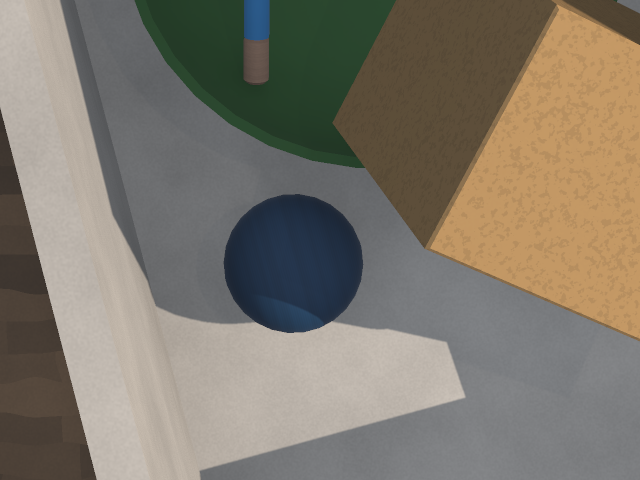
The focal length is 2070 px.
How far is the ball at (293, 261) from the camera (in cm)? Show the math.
Real span ~ 3.9 cm
Opposite edges: (293, 194), (293, 332)
Span in the image = 332 - 194 = 138 px
Depth = focal length * real span / span in the image = 2070 * 3.9 / 138 = 58.5 cm
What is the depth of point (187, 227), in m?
0.61
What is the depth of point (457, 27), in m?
0.51
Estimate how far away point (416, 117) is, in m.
0.51
